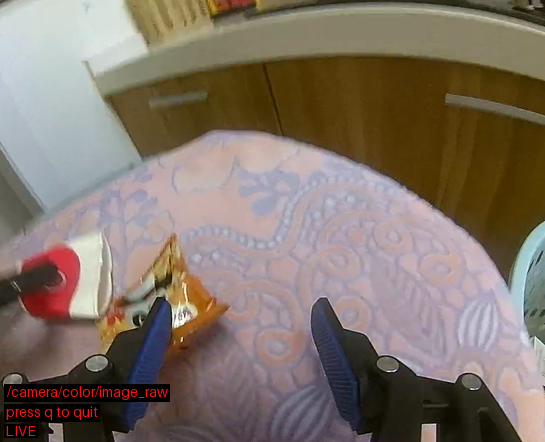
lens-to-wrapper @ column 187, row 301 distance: 14.9 centimetres
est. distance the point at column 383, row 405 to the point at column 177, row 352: 12.3 centimetres
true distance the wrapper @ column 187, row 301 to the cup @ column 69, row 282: 10.2 centimetres
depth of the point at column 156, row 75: 43.2 centimetres
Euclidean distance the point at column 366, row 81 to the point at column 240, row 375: 31.9 centimetres
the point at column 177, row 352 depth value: 15.1 centimetres
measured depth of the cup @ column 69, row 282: 17.5 centimetres
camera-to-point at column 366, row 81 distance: 30.9 centimetres
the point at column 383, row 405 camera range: 6.3 centimetres
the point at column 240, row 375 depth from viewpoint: 13.6 centimetres
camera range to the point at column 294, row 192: 22.2 centimetres
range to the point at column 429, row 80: 26.7 centimetres
